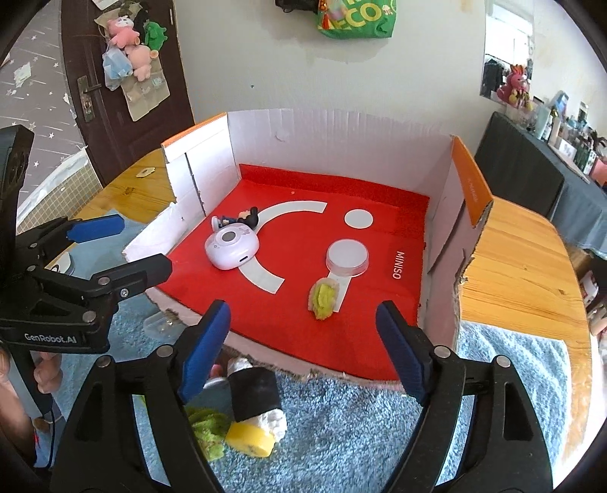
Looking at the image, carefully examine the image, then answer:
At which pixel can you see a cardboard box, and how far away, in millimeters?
[341,128], 233 millimeters

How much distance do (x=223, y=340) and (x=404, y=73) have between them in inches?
48.05

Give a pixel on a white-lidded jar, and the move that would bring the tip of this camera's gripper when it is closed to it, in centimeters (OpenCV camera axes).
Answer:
(347, 258), offset (4.0, -2.2, 7.7)

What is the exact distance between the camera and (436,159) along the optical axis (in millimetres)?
203

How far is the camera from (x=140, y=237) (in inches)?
7.77

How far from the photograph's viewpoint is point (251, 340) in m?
0.167

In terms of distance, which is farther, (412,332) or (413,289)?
(413,289)

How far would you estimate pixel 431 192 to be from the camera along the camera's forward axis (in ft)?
0.753

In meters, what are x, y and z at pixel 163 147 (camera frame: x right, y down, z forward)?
(-0.139, -0.095, 0.192)

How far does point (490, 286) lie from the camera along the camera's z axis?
0.612 feet

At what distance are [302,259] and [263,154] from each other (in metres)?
0.157

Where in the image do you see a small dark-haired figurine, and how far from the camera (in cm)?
(238, 219), 24.4 cm

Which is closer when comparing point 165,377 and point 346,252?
point 165,377

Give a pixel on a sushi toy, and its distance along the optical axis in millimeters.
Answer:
(256, 409), 117 millimeters

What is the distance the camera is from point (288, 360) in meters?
0.143

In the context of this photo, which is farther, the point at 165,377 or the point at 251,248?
the point at 251,248

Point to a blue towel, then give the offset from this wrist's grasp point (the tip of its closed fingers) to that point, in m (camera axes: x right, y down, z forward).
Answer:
(349, 424), offset (0.031, 0.087, -0.009)

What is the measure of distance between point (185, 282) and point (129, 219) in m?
0.201

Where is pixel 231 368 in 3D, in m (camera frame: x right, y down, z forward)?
(-0.047, 0.086, 0.137)

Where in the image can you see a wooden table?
(523, 261)

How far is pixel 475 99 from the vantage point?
0.739m

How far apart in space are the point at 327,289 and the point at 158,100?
5.082ft

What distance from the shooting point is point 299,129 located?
0.252 m
